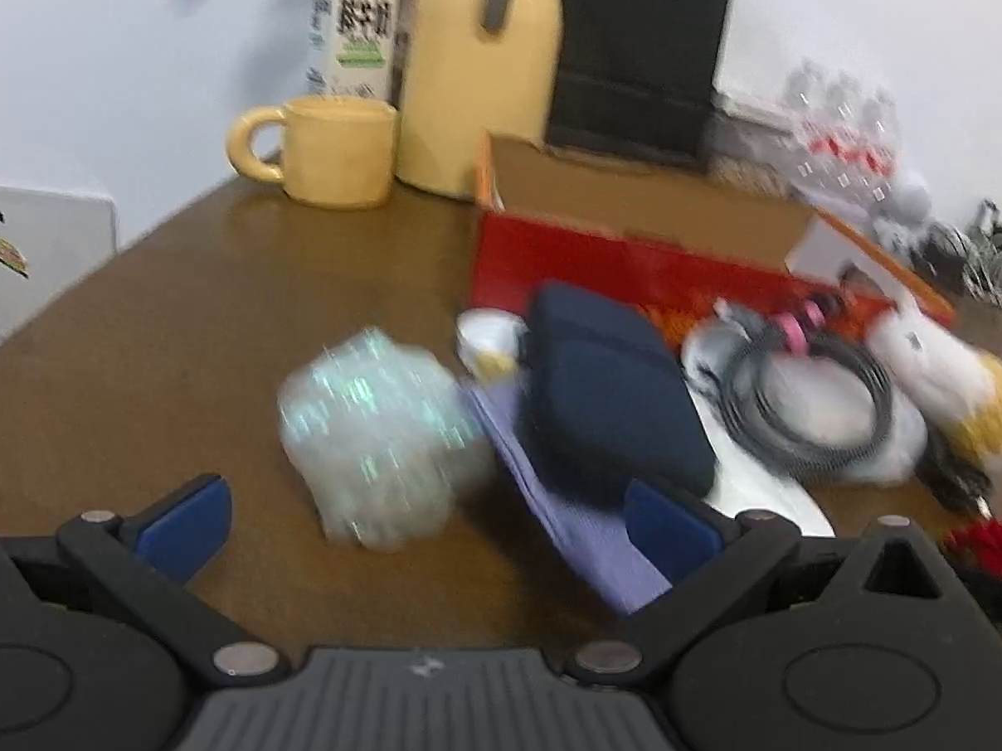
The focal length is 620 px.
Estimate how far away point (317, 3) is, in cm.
59.0
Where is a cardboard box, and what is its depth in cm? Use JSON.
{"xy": [620, 249], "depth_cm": 30.1}
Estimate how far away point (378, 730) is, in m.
0.05
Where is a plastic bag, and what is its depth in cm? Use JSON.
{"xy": [384, 439], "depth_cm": 18.2}
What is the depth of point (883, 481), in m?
0.25
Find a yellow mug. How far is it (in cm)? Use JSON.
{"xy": [338, 144], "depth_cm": 47.4}
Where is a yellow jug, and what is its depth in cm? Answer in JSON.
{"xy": [485, 36], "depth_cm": 48.7}
